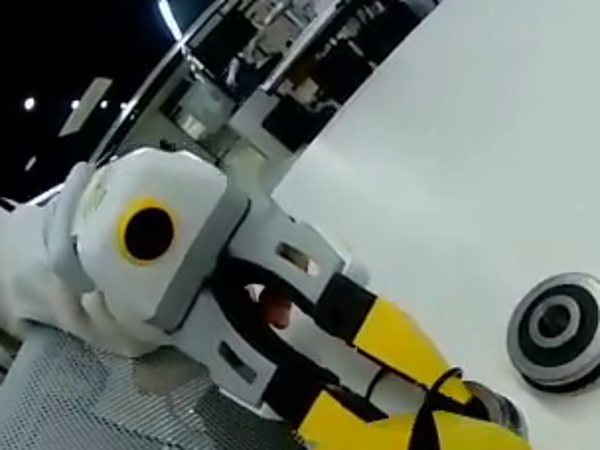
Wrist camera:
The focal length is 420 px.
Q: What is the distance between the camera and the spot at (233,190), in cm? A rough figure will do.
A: 19 cm.
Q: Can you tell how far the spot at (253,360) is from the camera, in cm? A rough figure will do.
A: 17 cm.
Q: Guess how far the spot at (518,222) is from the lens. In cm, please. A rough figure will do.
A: 18 cm.
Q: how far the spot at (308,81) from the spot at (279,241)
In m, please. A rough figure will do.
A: 4.05 m.
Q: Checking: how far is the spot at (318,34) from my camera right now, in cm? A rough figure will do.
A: 70 cm.
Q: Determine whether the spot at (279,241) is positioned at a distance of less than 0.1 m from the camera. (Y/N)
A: N.
